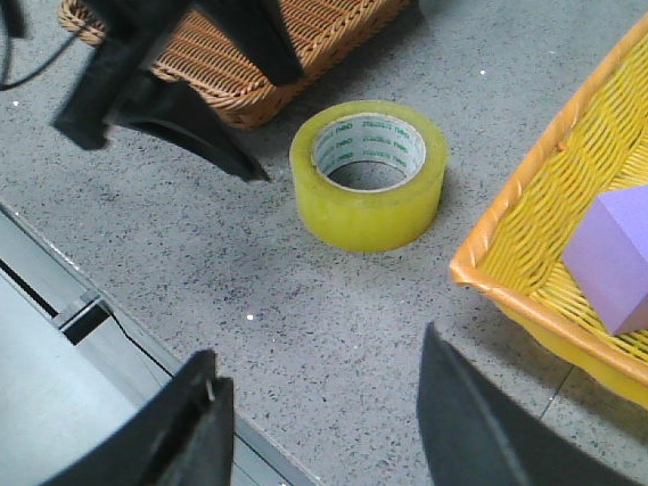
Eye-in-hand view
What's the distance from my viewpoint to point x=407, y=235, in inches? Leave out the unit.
16
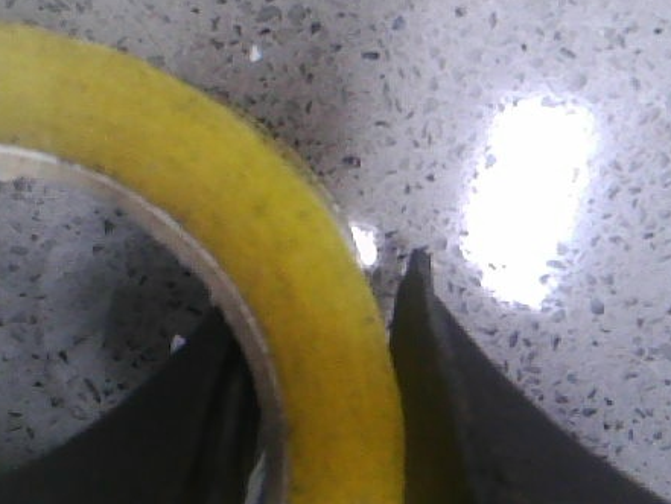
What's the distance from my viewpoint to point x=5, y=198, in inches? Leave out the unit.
6
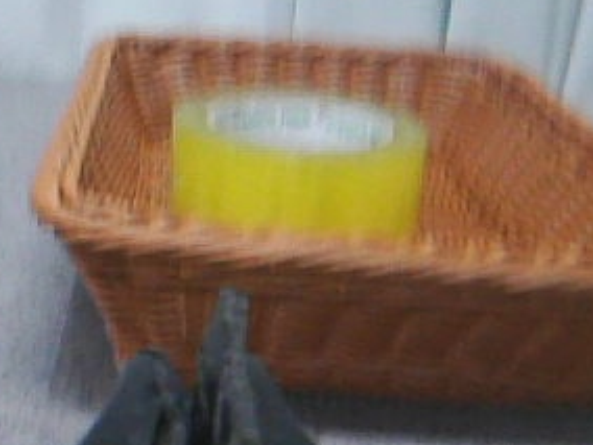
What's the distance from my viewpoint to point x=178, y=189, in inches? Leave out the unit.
17
